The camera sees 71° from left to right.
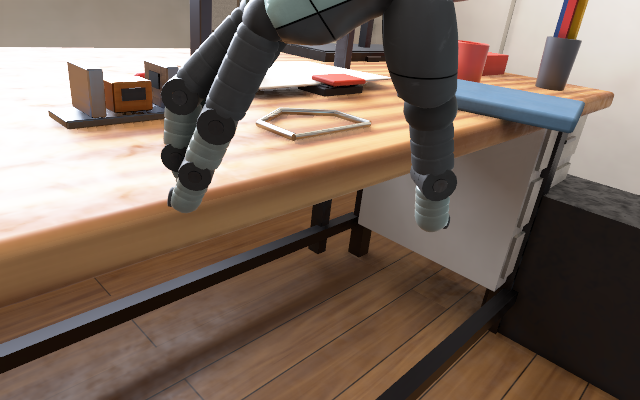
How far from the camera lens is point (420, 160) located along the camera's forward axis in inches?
7.80

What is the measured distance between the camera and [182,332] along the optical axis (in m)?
1.231

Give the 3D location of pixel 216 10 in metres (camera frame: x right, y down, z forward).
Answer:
(-0.604, -1.106, 2.607)

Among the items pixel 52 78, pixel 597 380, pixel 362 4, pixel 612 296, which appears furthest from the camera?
pixel 597 380

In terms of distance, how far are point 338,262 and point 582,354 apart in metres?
0.801

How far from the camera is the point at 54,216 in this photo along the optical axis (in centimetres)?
25.7

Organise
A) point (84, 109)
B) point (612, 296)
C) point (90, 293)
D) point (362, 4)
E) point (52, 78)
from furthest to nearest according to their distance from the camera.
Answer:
point (90, 293) → point (612, 296) → point (52, 78) → point (84, 109) → point (362, 4)

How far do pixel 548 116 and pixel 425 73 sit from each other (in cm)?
52.6

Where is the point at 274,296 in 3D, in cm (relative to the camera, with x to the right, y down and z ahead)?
(-14.5, 30.7, 142.2)

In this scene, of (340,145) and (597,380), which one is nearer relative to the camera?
(340,145)

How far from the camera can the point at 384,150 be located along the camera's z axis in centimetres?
45.2

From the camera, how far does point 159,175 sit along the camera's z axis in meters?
0.328

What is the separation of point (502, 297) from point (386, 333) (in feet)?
1.133

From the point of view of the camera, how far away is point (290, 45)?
1.114 metres

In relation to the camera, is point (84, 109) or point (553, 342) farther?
point (553, 342)

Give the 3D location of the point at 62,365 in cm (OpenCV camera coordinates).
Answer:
(-62.5, 40.2, 108.5)

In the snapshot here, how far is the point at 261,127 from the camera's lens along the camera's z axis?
18.44 inches

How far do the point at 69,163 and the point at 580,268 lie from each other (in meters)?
1.219

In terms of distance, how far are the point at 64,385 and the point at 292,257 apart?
32.07 inches

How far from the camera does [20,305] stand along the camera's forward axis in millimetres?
1262

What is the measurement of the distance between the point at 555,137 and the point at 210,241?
119.7cm

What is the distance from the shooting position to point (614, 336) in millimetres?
1145

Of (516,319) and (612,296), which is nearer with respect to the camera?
(612,296)
